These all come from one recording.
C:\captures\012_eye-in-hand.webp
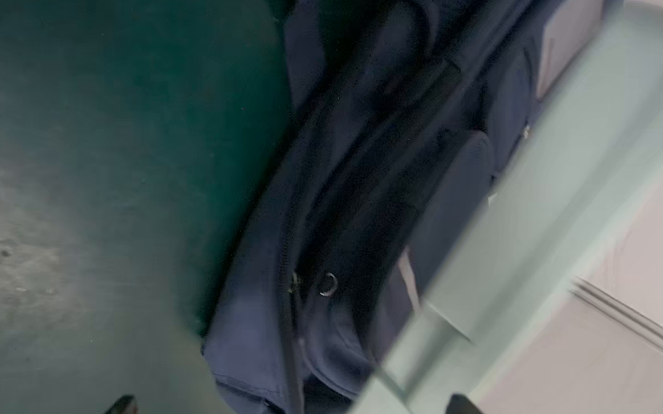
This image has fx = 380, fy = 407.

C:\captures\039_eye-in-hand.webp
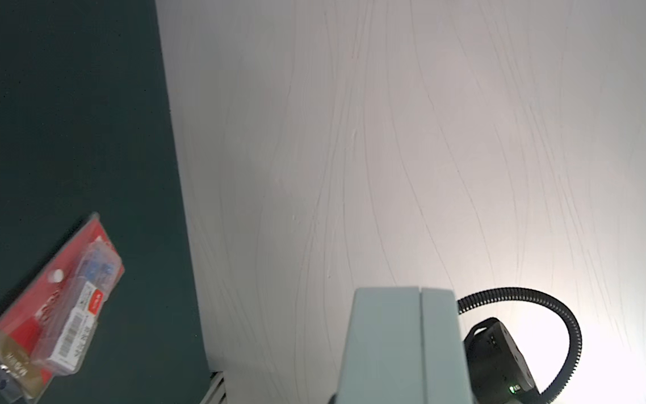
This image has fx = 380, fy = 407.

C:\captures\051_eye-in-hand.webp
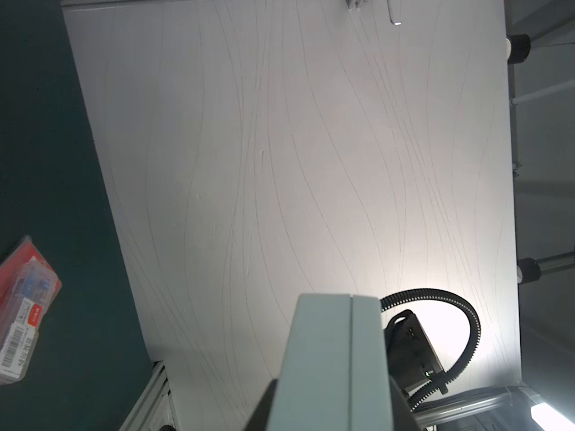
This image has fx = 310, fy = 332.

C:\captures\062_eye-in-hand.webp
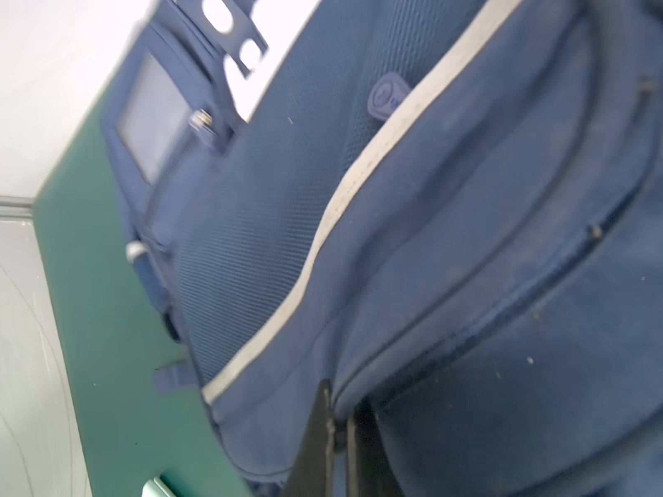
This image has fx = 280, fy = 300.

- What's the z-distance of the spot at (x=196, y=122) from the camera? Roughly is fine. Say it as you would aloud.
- one hundred ninety-one millimetres
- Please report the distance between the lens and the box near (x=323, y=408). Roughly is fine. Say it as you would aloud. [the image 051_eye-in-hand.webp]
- sixty-three millimetres
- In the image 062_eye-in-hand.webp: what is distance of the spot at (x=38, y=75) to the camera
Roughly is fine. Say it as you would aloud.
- three hundred twenty-two millimetres
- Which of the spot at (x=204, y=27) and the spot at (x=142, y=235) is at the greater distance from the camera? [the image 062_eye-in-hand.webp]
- the spot at (x=142, y=235)
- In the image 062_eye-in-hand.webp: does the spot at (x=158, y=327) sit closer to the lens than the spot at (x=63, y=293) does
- yes
